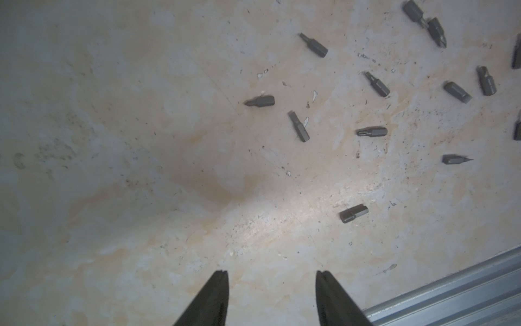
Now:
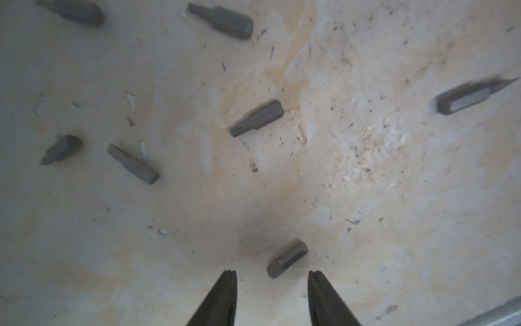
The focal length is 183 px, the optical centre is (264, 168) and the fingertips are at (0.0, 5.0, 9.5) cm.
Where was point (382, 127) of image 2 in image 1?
[419, 159]
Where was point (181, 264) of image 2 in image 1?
[288, 199]
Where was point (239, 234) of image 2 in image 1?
[332, 190]
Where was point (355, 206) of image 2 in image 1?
[396, 195]
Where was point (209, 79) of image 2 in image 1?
[357, 104]
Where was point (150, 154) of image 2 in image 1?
[308, 126]
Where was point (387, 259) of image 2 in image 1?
[401, 231]
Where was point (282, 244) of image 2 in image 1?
[352, 205]
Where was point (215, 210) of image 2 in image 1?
[326, 171]
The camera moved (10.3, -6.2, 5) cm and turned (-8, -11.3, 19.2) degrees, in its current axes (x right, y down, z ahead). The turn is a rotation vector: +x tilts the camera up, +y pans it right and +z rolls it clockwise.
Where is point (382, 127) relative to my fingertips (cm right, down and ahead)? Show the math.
Same point in image 1: (419, 159)
Lens distortion: small
Without the rotation = (419, 159) rotated by (8, 11.3, -19.2) degrees = (482, 56)
Disparity in x = 482 − 382 = 100 px
Pixels from centre = 482 − 264 = 218 px
Depth = (focal length × move right − pixels from centre × move ahead) / disparity = (183 × 10.3 − 218 × 5) / 100 = (1884.9 − 1090) / 100 = 794.9 / 100 = 7.9 cm
Right of the camera = (x − centre x) × depth / focal length = (382 − 264) × 7.9 / 183 = 5.1 cm
Down from the camera = (y − centre y) × depth / focal length = (127 − 168) × 7.9 / 183 = -1.8 cm
From the fingertips = (right, down, depth) − fingertips = (5.1, -1.8, 7.9) − (0.0, 5.0, 9.5) = (5.1, -6.8, -1.6) cm
Between the fingers? no
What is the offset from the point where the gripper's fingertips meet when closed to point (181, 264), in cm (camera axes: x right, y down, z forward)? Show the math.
Same point in image 1: (288, 199)
Lens distortion: small
Without the rotation = (288, 199) rotated by (8, 11.3, -19.2) degrees = (330, 158)
Disparity in x = 330 − 181 = 149 px
Pixels from centre = 330 − 264 = 66 px
Depth = (focal length × move right − pixels from centre × move ahead) / disparity = (183 × 10.3 − 66 × 5) / 149 = (1884.9 − 330) / 149 = 1554.9 / 149 = 10.4 cm
Right of the camera ≈ -4.7 cm
Down from the camera ≈ 5.1 cm
From the fingertips = (right, down, depth) − fingertips = (-4.7, 5.1, 10.4) − (0.0, 5.0, 9.5) = (-4.7, 0.1, 0.9) cm
Between the fingers? maybe
